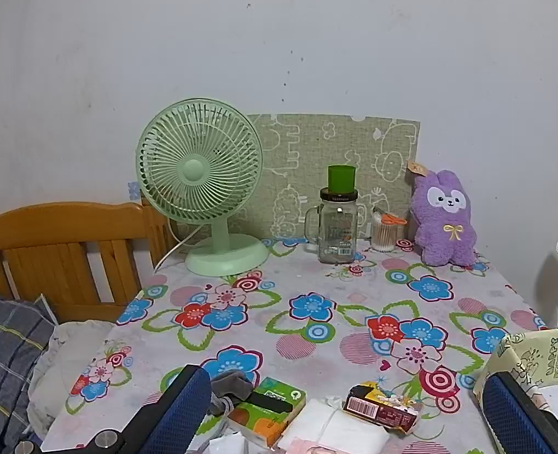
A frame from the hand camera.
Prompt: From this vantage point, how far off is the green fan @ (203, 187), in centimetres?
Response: about 53.3 centimetres

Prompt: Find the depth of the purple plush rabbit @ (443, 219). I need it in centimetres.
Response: about 62.2 centimetres

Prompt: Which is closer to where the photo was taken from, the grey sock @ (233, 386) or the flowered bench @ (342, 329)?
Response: the grey sock

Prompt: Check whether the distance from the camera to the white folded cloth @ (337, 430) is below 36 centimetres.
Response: yes

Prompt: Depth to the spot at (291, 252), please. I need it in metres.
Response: about 0.713 metres

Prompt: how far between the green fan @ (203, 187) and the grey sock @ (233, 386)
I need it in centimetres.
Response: about 32.1 centimetres

